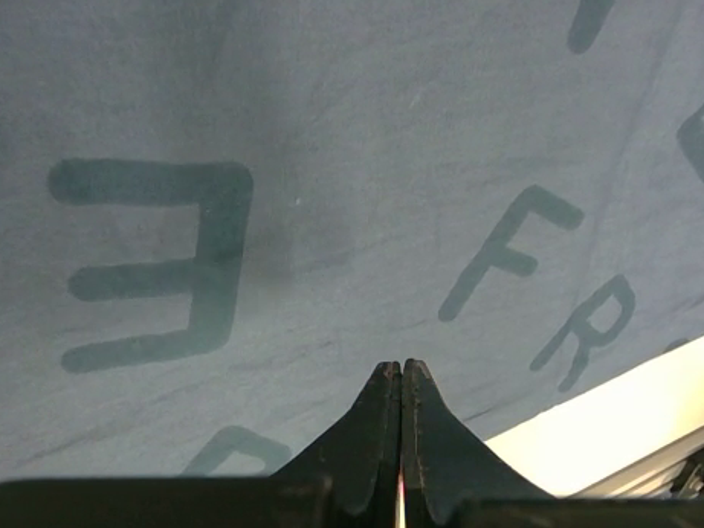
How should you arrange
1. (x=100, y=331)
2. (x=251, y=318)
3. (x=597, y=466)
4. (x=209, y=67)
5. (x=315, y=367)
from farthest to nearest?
(x=597, y=466) > (x=315, y=367) > (x=251, y=318) > (x=100, y=331) > (x=209, y=67)

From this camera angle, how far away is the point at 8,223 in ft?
0.41

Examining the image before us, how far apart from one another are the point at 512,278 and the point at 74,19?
157 millimetres

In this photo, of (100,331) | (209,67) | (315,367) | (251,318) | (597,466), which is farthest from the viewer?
(597,466)

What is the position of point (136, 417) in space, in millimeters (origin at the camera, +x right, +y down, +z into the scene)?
(-60, 43, 169)

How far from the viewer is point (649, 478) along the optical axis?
452 millimetres

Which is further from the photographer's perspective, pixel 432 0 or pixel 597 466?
pixel 597 466

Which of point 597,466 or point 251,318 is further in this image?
point 597,466

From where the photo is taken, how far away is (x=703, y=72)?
195 millimetres

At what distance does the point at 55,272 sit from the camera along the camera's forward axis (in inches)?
5.30

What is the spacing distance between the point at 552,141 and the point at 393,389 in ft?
0.33

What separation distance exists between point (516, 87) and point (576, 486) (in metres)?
0.32

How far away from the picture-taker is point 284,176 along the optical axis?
147 millimetres

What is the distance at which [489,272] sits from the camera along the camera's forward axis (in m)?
0.21

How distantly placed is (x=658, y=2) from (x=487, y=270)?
0.312 feet

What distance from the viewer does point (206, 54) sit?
0.12 meters

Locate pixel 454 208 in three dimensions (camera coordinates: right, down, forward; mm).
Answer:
(31, -17, 179)

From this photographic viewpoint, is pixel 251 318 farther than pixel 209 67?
Yes

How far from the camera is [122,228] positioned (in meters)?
0.14

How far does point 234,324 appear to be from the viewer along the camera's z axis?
0.17 metres

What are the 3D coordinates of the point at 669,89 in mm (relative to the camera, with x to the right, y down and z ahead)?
(105, -58, 192)

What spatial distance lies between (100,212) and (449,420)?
86 millimetres
